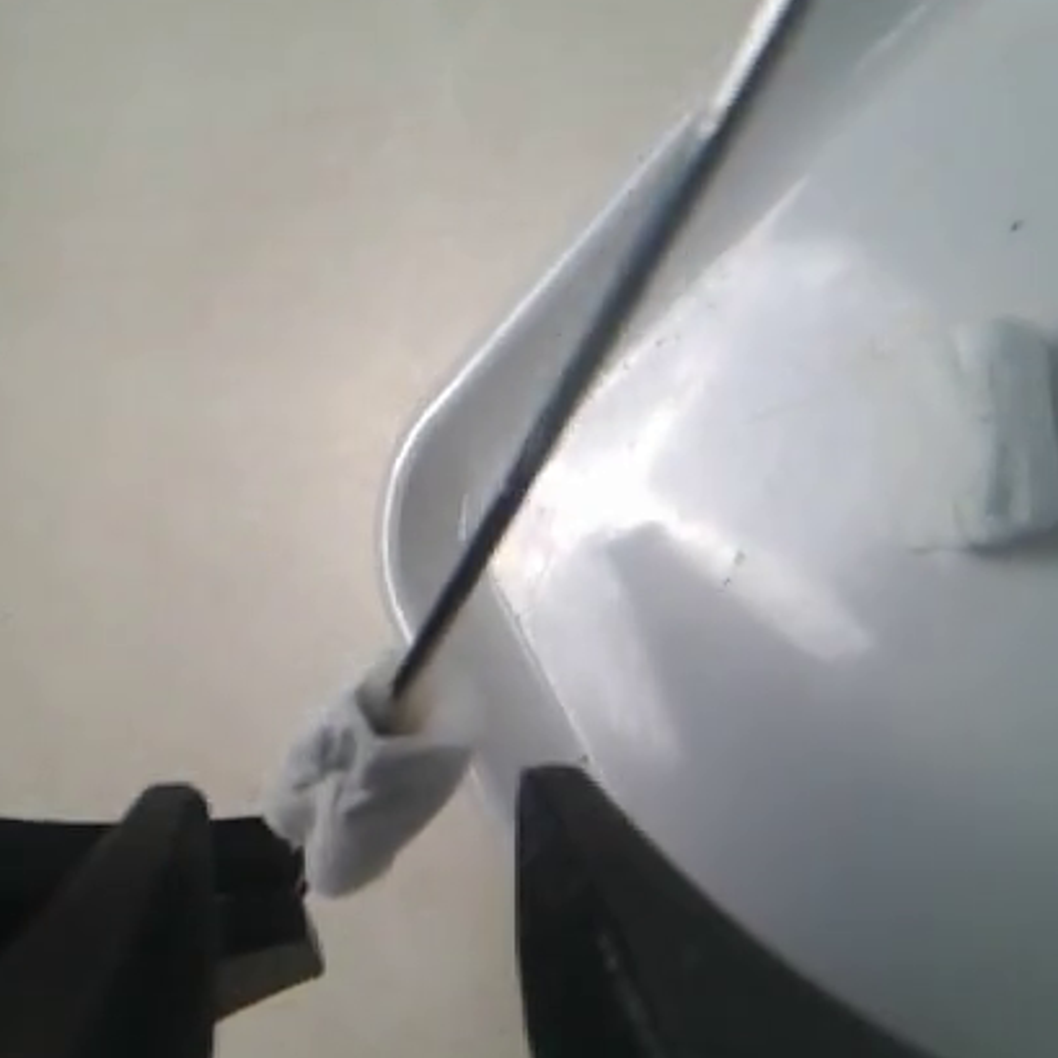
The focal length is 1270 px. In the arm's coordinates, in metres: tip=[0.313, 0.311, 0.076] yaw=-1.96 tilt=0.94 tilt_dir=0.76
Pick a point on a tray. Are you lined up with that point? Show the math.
Tray: pixel (875, 741)
Where the gripper would land if lowered vertically: (869, 772)
Gap right in the image ≈ 0.001 m
Gap up in the image ≈ 0.005 m
Image right, in the arm's axes = (cos(yaw), sin(yaw)) = (cos(-1.96), sin(-1.96)) = (-0.379, -0.925)
Image up, in the arm's axes = (-sin(yaw), cos(yaw)) = (0.925, -0.379)
Move = gap right · image right + gap up · image up = 0.001 · (-0.379, -0.925) + 0.005 · (0.925, -0.379) = (0.004, -0.003) m
Target = tip + move = (0.313, 0.311) + (0.004, -0.003) = (0.317, 0.308) m
Distance to move = √(0.004² + (-0.003)²) = 0.005 m
Lined up (within 0.02 m)? 0.005 < 0.02, so yes
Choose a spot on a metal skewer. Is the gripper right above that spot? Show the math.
Metal skewer: pixel (583, 358)
Where the gripper would land if lowered vertically: (869, 772)
Gap right in the image ≈ -0.053 m
Gap up in the image ≈ 0.063 m
Image right, in the arm's axes = (cos(yaw), sin(yaw)) = (cos(-1.96), sin(-1.96)) = (-0.379, -0.925)
Image up, in the arm's axes = (-sin(yaw), cos(yaw)) = (0.925, -0.379)
Move = gap right · image right + gap up · image up = -0.053 · (-0.379, -0.925) + 0.063 · (0.925, -0.379) = (0.078, 0.025) m
Target = tip + move = (0.313, 0.311) + (0.078, 0.025) = (0.391, 0.336) m
Distance to move = √(0.078² + 0.025²) = 0.082 m
Lined up (within 0.02 m)? 0.082 ≥ 0.02, so no
